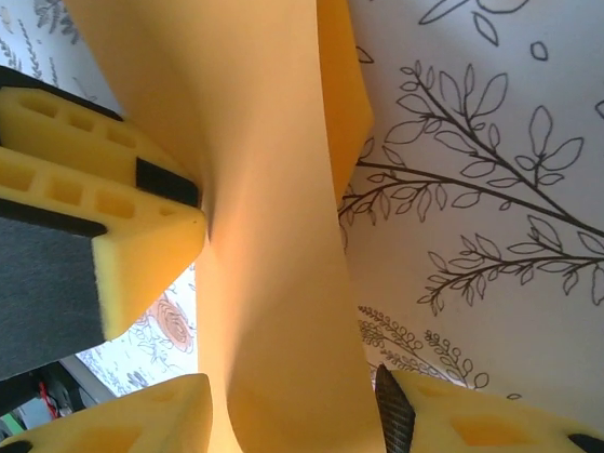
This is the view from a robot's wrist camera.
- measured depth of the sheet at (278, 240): 10.3 cm.
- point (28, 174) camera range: 9.8 cm.
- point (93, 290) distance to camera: 10.0 cm.
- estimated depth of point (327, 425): 10.2 cm.
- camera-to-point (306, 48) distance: 8.6 cm.
